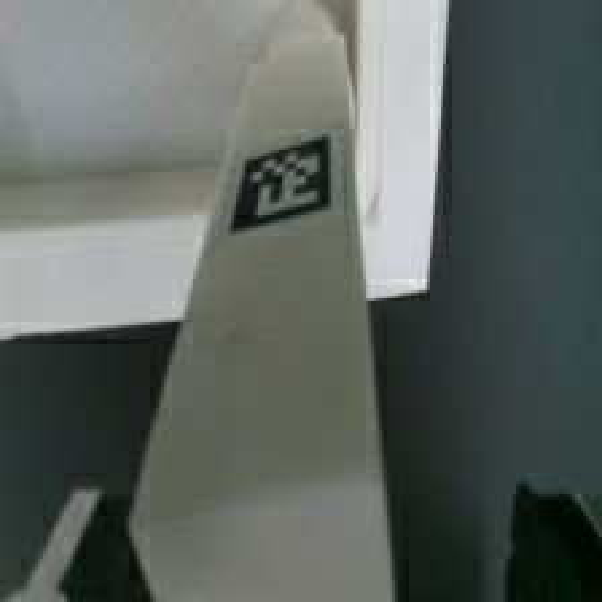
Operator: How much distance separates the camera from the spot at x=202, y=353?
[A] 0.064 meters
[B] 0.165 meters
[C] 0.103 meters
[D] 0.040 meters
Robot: A
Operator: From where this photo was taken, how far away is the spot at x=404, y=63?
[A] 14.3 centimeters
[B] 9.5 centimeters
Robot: A
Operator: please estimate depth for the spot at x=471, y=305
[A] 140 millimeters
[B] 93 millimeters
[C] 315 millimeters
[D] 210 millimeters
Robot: D
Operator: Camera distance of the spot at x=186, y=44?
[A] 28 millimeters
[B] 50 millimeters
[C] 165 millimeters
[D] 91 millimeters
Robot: C
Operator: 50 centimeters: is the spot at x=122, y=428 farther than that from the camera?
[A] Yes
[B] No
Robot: B
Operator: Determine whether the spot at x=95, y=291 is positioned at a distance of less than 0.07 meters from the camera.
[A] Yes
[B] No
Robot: B
